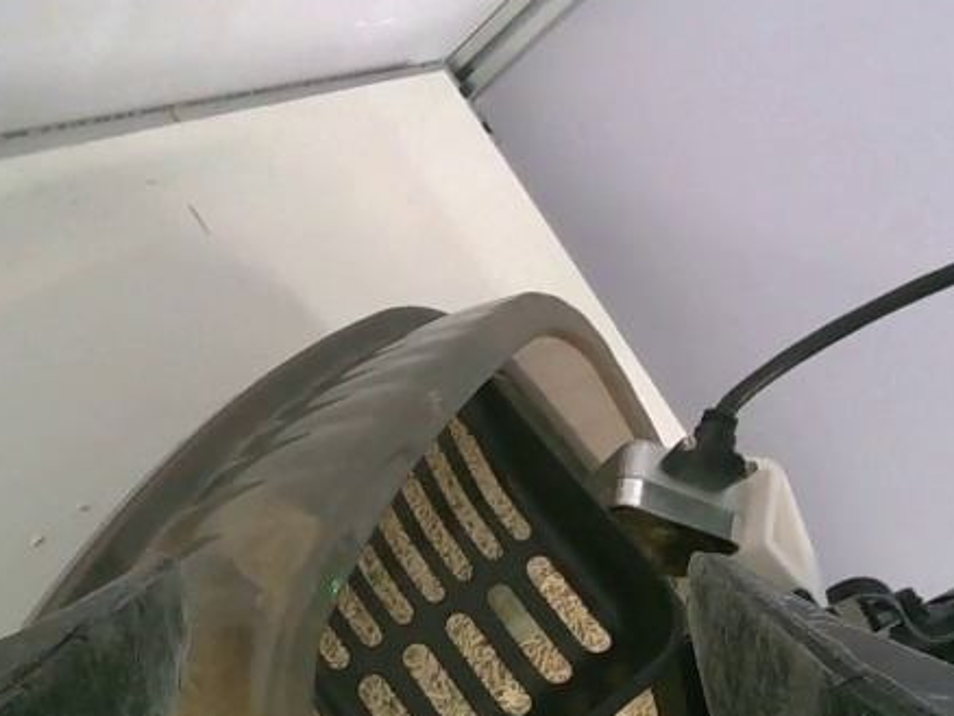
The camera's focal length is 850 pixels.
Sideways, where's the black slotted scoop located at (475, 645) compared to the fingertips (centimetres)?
1.0 cm right.
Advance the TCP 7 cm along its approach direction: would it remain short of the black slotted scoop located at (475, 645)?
No.
